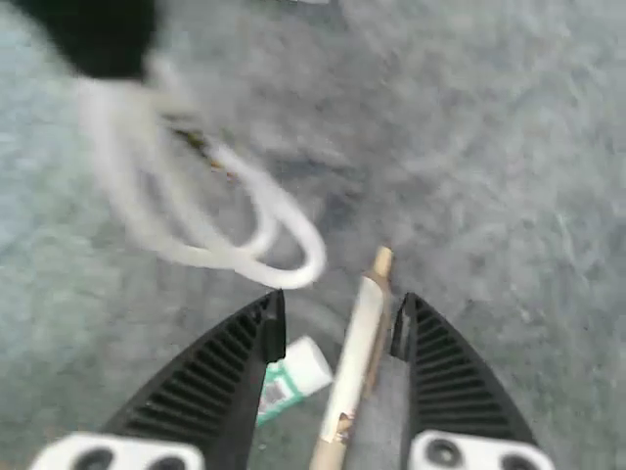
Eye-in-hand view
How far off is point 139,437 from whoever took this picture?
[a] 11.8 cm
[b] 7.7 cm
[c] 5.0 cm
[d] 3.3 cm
b
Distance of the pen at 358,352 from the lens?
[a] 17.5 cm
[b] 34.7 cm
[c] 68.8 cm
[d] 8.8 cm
a
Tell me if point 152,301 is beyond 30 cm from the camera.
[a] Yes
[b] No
b
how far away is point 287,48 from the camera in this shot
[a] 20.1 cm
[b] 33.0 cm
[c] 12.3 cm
a
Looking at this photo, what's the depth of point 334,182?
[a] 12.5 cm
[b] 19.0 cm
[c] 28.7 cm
b
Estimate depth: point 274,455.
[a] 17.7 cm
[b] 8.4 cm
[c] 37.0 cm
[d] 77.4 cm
a
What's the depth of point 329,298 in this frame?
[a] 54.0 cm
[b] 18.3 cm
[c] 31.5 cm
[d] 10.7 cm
b
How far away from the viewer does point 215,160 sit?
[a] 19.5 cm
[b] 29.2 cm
a
